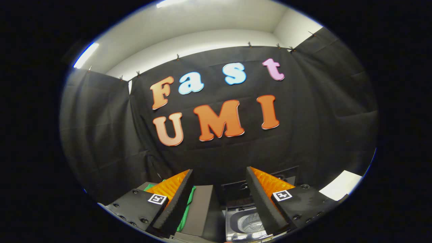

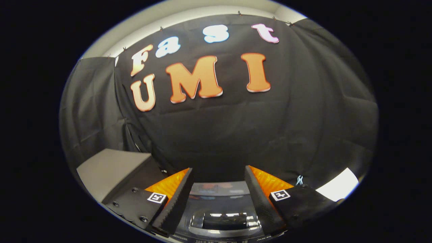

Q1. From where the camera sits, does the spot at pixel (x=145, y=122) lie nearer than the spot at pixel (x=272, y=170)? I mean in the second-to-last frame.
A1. No.

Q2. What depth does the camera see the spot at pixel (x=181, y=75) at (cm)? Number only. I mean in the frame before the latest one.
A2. 94.3

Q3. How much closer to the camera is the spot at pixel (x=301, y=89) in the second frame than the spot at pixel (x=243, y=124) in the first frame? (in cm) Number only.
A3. 28.5

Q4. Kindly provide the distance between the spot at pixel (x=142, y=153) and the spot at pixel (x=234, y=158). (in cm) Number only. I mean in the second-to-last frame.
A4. 90.6

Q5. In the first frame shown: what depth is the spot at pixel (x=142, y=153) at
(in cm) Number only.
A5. 89.6

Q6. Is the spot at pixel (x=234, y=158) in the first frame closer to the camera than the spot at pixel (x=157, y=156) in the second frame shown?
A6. Yes.

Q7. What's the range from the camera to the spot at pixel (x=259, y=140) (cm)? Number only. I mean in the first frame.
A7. 86.8

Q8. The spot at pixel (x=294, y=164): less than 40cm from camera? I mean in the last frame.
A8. No.

